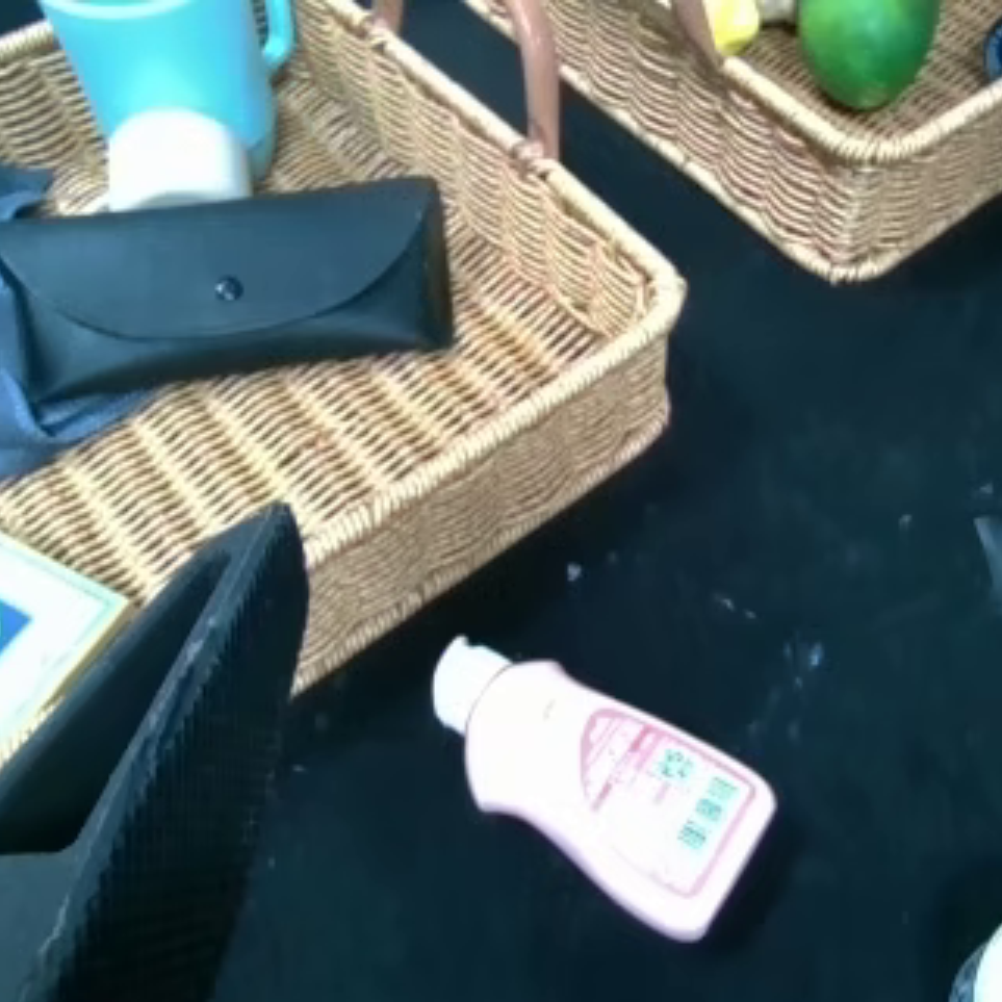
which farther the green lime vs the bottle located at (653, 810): The green lime.
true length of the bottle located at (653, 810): 11 cm.
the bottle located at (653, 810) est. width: 4 cm.
